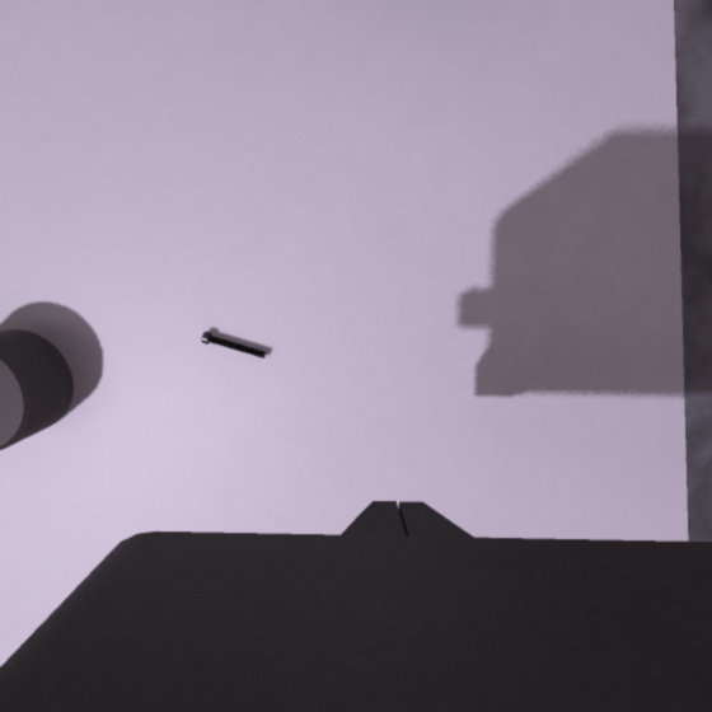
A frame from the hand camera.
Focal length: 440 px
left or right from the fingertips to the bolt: left
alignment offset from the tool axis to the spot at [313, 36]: 1 inch left and 6 inches up
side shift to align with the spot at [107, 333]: 4 inches left
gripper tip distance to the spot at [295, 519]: 3 inches
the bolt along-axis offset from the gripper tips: 2 inches
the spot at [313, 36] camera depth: 6 inches
